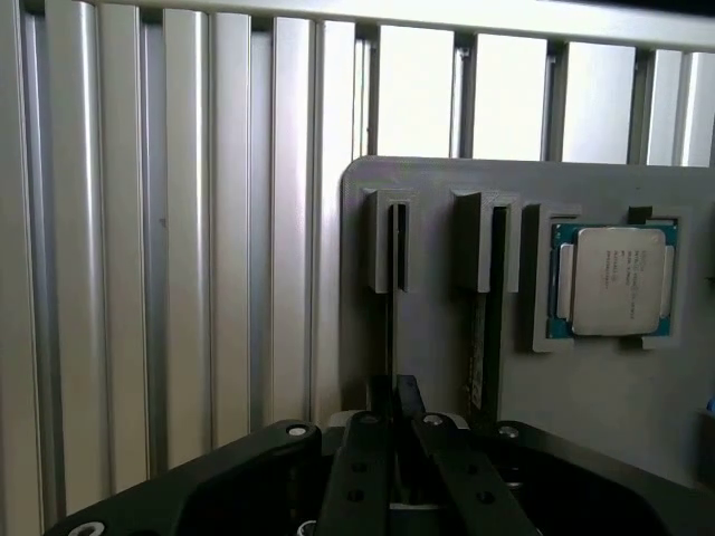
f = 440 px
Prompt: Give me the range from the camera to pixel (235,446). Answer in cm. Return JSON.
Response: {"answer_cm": 9.8}

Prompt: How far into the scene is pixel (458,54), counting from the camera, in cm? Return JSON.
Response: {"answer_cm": 17.9}

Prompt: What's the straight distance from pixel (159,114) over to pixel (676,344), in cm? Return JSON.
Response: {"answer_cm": 22.5}

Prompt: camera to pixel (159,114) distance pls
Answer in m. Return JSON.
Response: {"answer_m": 0.168}

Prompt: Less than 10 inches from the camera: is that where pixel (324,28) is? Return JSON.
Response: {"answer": true}

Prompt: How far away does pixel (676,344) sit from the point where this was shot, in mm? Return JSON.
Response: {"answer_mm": 176}

